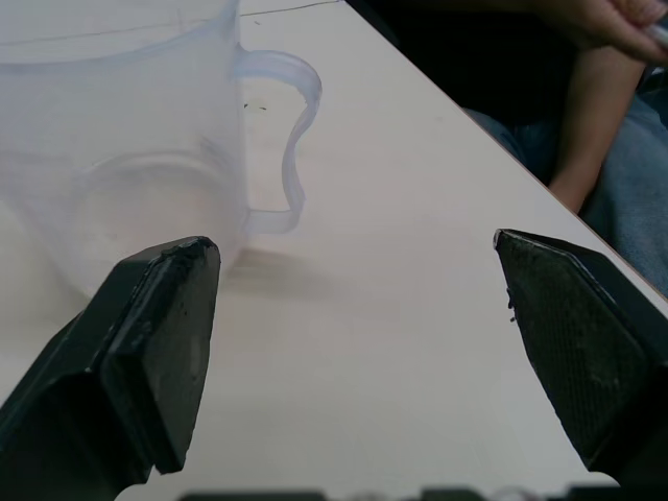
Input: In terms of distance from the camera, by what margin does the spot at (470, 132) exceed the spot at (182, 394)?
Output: ~224mm
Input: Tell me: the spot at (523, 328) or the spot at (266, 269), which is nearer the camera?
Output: the spot at (523, 328)
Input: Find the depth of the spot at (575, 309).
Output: ~70mm
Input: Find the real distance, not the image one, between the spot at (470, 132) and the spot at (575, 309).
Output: ~251mm
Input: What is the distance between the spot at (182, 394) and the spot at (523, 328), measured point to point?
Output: ~71mm
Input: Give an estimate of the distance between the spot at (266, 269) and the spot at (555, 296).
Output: ~134mm
